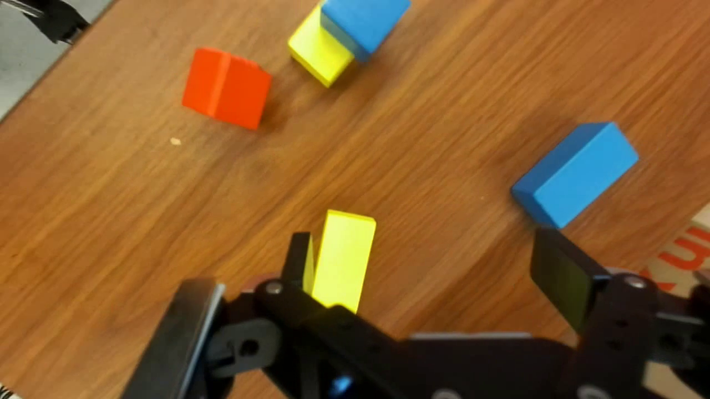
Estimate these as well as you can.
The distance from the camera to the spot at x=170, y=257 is 243 millimeters.
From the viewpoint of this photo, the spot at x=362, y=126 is 239 millimeters away.
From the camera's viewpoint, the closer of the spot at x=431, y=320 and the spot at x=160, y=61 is the spot at x=160, y=61.
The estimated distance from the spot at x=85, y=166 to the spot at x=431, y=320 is 227 millimeters.
